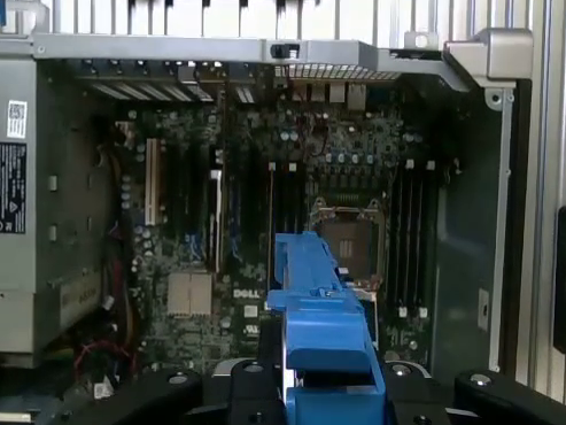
Input: Please determine how far apart the surface at x=188, y=43 and the surface at x=401, y=273 are. Report lengths in mm.
Output: around 305 mm
Input: The surface at x=539, y=146 — depth? Report lengths in mm.
Output: around 476 mm
Input: Of the surface at x=481, y=208 and the surface at x=188, y=43, which one is farther from the camera?
Output: the surface at x=481, y=208
Input: Which of the surface at x=401, y=273 and the surface at x=325, y=61 is the camera farther from?
Output: the surface at x=401, y=273
